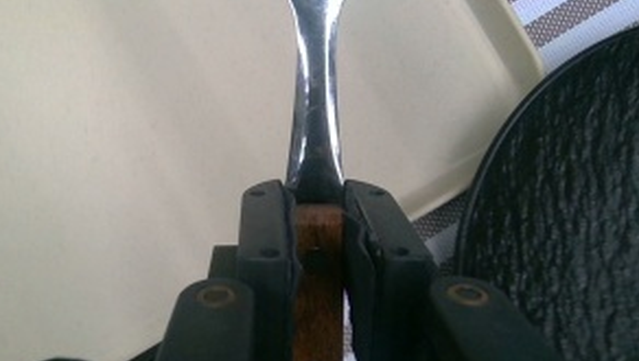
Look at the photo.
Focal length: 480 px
- What's the spatial distance between point (430,296) and the fork located at (316,92)? Measure in cm. Just the number.
= 4.6
- Estimate the distance that separates point (458,167) and point (14,213). Measure in cm. Just the number.
= 18.5
- Tell me how far it is between point (222,143) and point (502,16). Measure in cm. Just the number.
= 12.6
- whats closer to the camera point (14,213) or the fork located at (316,92)
= fork located at (316,92)
- Along the viewing direction, how far away is point (16,300)? Measure in cm. Just the number.
= 18.2
- Distance of point (222,143) from camera < 9.7 centimetres? Yes or no?
= No.
- With point (430,296) as zero, what's the depth of point (552,1)? Measure in cm. Just the number.
= 14.4
